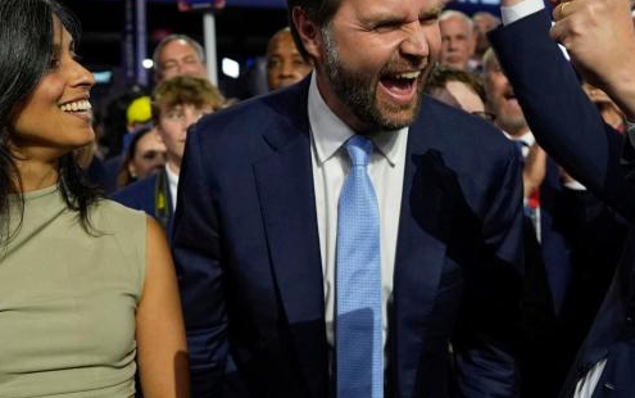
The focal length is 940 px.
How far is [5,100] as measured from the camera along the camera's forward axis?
5.34 ft

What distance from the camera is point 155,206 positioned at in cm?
331

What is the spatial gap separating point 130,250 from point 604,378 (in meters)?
0.87

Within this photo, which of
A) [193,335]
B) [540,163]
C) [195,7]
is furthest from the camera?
[195,7]

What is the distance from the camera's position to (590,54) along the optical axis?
1257 millimetres

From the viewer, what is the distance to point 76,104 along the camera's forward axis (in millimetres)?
1705

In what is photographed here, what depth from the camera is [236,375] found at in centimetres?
194

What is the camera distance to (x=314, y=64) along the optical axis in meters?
1.96

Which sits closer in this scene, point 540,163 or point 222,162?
point 222,162

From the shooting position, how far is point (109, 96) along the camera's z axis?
1716cm

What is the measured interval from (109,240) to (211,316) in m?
0.30

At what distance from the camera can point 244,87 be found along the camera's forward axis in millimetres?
5434

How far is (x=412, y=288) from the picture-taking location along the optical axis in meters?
1.81

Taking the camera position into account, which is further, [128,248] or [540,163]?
[540,163]

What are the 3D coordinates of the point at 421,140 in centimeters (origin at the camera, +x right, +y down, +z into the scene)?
(21, -12, 192)

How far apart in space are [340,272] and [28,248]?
1.88 feet

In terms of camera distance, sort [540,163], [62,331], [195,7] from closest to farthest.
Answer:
[62,331] < [540,163] < [195,7]

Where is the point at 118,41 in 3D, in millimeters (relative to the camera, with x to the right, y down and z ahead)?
(-3731, -2942, 18058)

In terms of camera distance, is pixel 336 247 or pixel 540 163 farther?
pixel 540 163

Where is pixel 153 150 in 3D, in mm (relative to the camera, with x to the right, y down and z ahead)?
(-714, -207, 4152)

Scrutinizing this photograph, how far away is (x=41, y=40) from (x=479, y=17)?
5731 mm

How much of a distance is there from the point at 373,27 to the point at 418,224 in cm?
39

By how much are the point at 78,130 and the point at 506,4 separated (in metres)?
0.77
